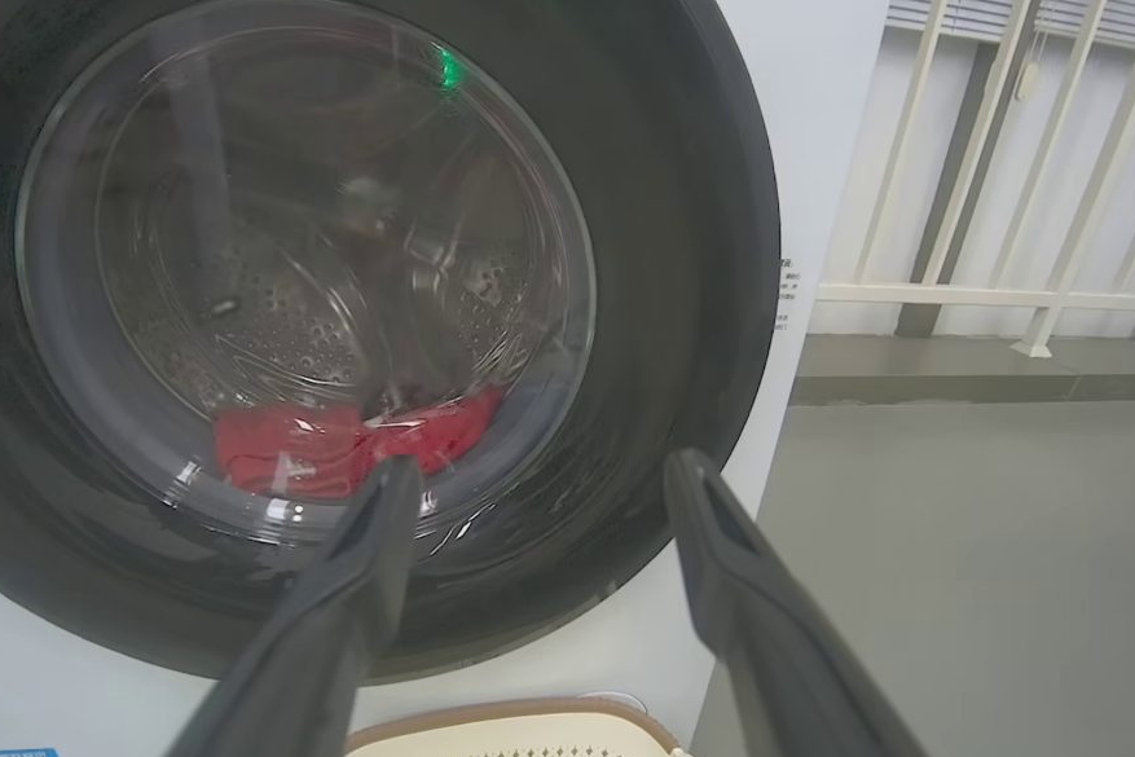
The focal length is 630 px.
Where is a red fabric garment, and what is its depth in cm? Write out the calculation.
Pixel: (291, 450)
Edges: (218, 458), (479, 438)
Size in pixels = √((479 − 218)² + (458 − 438)²) = 262 px
True size ≈ 17.3 cm
Distance = focal length × true size / size in pixels = 630 × 17.3 / 262 = 41.6 cm
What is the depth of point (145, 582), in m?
0.36
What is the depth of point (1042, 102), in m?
1.20
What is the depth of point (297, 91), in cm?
31.6
